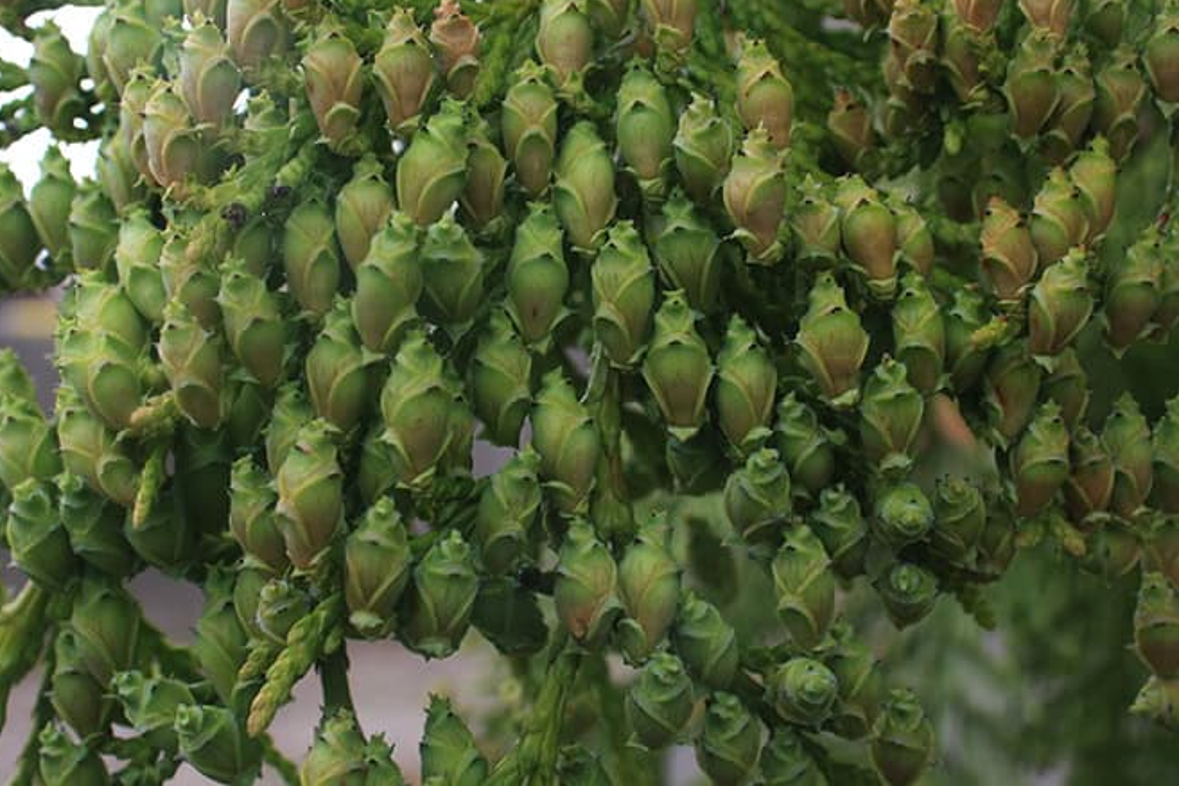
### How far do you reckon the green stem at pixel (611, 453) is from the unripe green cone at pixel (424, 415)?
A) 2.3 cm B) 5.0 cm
A

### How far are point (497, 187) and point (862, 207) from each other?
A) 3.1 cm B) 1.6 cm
A

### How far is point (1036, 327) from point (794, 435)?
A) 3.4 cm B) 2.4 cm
B

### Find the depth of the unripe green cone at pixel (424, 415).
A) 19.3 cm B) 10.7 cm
A

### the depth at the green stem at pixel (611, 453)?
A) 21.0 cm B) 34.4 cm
A

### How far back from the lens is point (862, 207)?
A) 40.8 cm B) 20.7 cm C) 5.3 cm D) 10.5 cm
B

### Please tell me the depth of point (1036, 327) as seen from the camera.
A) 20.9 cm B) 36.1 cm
A

